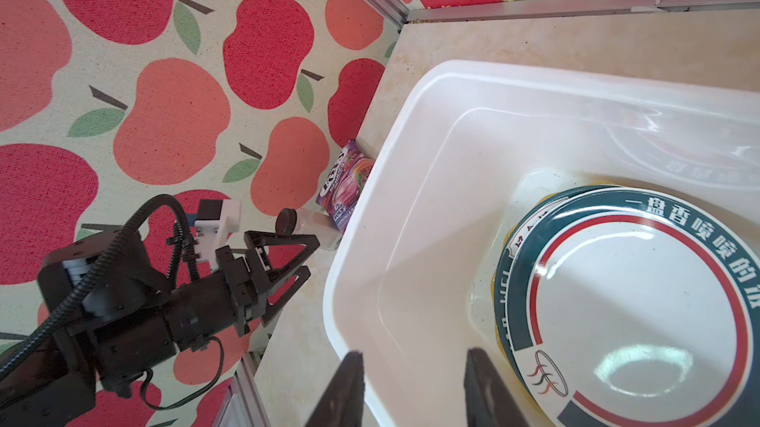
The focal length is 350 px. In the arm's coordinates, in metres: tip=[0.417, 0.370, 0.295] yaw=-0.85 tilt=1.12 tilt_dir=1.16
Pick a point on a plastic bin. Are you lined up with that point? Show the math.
Plastic bin: pixel (421, 224)
Going straight down, the gripper lands at: (627, 377)
Offset right in the image ≈ -0.129 m
Offset up in the image ≈ 0.119 m
Image right, in the arm's axes = (cos(yaw), sin(yaw)) = (cos(-0.85), sin(-0.85)) = (0.660, -0.751)
Image up, in the arm's axes = (-sin(yaw), cos(yaw)) = (0.751, 0.660)
Move = offset right · image right + offset up · image up = -0.129 · (0.660, -0.751) + 0.119 · (0.751, 0.660) = (0.004, 0.175) m
Goal = tip + move = (0.417, 0.370) + (0.004, 0.175) = (0.421, 0.545) m
Distance to move = √(0.004² + 0.175²) = 0.175 m
Lined up (within 0.02 m)? 0.175 ≥ 0.02, so no
